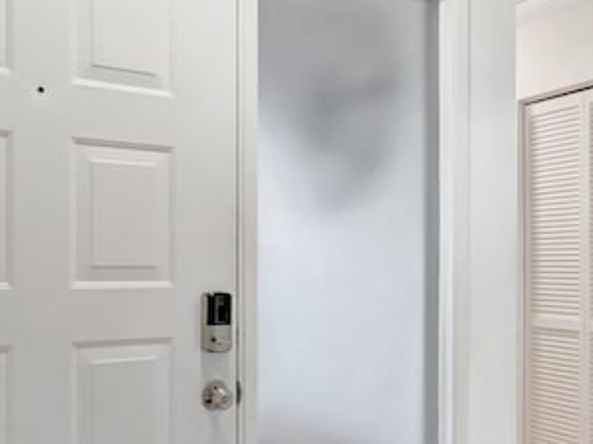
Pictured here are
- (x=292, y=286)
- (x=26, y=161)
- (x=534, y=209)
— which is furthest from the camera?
(x=534, y=209)

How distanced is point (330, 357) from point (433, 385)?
404 millimetres

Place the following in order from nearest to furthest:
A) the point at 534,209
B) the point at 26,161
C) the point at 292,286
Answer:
the point at 26,161, the point at 292,286, the point at 534,209

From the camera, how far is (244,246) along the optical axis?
1.72 meters

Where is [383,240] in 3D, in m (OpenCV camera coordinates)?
(0.26, 0.06, 2.02)

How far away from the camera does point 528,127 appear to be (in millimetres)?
3686

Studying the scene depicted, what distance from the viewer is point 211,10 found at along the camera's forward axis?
1.73 meters

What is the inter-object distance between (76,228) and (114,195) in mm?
113

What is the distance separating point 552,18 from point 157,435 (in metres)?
2.93

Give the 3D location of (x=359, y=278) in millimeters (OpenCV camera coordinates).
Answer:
(183, 165, 1958)

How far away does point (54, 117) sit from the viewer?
1.53m

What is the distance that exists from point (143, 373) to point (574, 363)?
2520mm

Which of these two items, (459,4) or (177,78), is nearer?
(177,78)

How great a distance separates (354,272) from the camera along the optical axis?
1950mm

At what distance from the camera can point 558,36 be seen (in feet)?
11.4

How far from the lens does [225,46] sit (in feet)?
5.70

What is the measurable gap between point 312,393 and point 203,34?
37.9 inches

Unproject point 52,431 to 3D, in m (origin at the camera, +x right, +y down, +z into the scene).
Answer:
(-0.53, 0.45, 1.47)

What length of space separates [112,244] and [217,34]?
573 millimetres

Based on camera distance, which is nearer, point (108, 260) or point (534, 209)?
point (108, 260)

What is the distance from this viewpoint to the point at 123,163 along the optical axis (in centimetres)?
160

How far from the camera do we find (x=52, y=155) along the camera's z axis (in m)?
1.53

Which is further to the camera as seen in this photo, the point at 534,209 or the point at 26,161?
the point at 534,209
